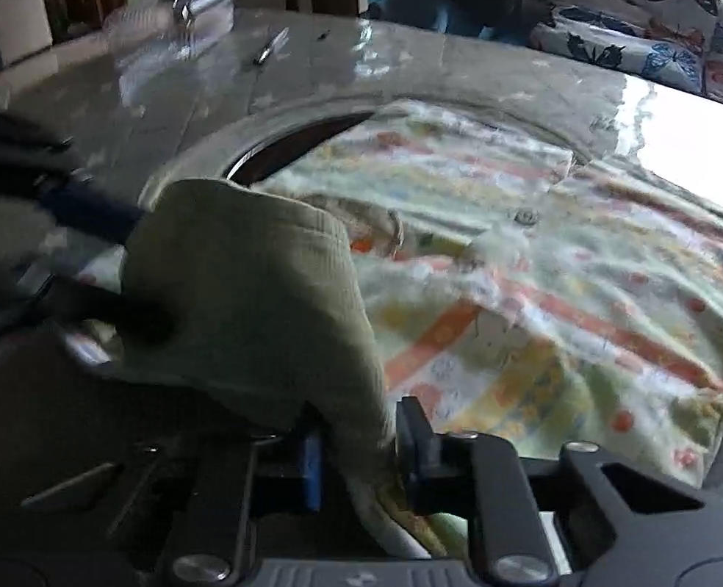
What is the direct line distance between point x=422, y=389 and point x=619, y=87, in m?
0.447
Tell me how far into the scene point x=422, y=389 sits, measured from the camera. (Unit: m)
0.207
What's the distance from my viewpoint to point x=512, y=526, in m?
0.067
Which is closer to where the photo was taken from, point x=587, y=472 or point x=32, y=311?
point x=587, y=472
